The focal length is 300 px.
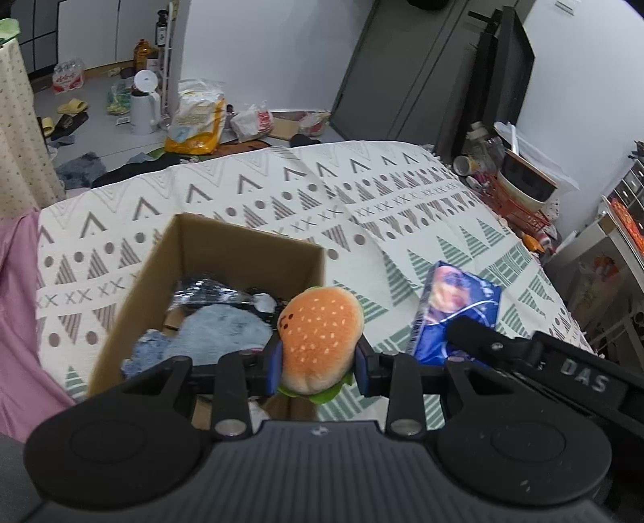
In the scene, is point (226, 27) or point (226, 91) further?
point (226, 91)

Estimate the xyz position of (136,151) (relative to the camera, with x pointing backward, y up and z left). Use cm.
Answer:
(-104.2, 50.2, 78.1)

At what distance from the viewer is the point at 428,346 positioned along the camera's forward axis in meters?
0.156

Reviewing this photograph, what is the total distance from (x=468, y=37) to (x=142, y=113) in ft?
4.668

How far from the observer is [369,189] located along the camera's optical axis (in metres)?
0.523

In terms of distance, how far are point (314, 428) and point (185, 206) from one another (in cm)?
38.8

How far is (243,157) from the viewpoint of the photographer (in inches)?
18.84

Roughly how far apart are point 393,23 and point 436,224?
124.0cm

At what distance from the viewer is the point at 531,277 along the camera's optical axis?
1.657 feet

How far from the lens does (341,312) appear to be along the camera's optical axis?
0.441 ft

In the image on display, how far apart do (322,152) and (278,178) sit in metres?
0.138

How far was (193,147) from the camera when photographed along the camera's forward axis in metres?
1.083

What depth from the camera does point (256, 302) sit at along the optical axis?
0.298 metres

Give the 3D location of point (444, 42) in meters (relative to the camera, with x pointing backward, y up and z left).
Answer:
(-0.913, 0.956, -0.530)

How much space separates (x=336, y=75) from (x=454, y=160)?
3.240 feet

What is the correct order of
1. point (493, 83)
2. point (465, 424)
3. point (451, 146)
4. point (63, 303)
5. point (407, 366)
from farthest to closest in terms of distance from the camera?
1. point (451, 146)
2. point (493, 83)
3. point (63, 303)
4. point (407, 366)
5. point (465, 424)

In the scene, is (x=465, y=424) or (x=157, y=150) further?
(x=157, y=150)

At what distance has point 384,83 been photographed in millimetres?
1257

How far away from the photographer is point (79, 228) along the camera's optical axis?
1.007 ft

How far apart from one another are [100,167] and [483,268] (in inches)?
52.06

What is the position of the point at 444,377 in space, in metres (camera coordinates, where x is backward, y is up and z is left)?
(-0.089, -0.036, -0.042)

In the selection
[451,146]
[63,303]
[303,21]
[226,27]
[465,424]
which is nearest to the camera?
[465,424]

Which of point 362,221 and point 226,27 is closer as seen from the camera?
point 362,221
